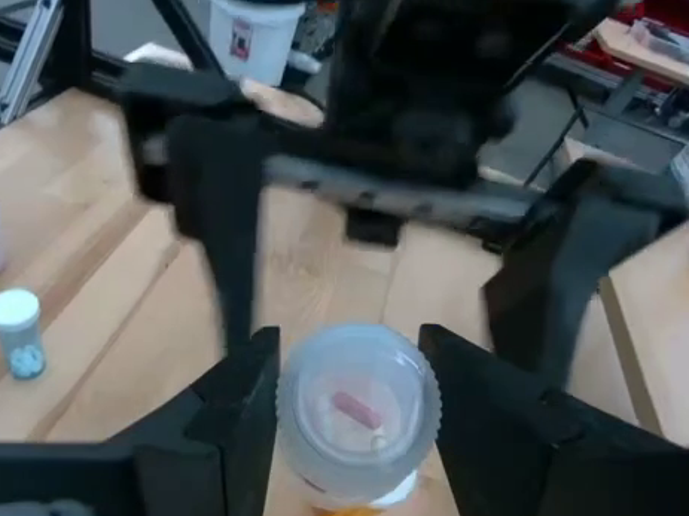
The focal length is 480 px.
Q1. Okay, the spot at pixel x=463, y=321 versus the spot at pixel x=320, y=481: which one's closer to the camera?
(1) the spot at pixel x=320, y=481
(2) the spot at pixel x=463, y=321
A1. (1)

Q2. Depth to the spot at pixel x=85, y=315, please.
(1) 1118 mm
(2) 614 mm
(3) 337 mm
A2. (3)

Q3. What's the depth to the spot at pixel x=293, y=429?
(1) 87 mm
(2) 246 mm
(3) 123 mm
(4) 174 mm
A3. (1)

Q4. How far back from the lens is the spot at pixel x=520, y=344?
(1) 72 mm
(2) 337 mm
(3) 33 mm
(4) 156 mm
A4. (4)

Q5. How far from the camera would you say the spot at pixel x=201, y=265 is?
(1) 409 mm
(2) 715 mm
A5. (1)

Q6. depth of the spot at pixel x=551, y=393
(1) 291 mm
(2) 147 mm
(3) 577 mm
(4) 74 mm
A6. (4)

